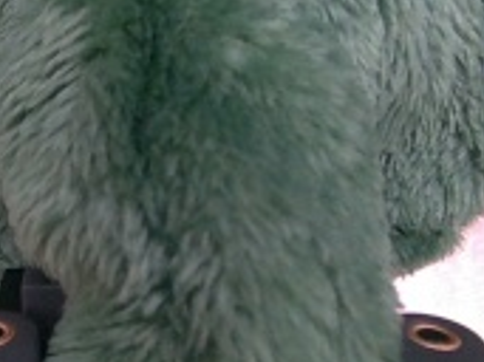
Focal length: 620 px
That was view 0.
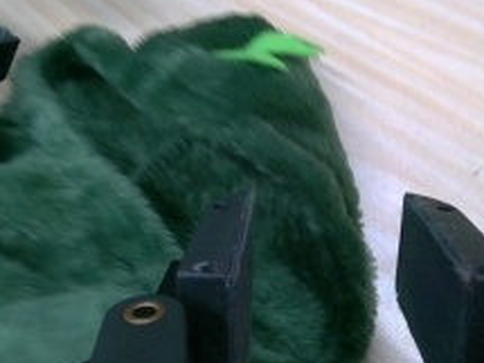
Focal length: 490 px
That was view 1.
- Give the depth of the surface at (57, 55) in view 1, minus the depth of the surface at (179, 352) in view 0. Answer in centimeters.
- 8.8 cm
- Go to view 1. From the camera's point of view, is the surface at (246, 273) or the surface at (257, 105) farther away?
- the surface at (257, 105)
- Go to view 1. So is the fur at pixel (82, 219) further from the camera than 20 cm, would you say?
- no
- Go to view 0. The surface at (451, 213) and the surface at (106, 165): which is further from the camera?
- the surface at (451, 213)
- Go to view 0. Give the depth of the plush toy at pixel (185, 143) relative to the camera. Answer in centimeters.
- 7.3 cm
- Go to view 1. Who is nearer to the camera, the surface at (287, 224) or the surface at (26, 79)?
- the surface at (287, 224)
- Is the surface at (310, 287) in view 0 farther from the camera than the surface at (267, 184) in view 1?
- no
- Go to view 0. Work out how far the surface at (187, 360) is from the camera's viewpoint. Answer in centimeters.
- 6.5 cm
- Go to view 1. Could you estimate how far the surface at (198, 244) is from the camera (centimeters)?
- 7.4 cm
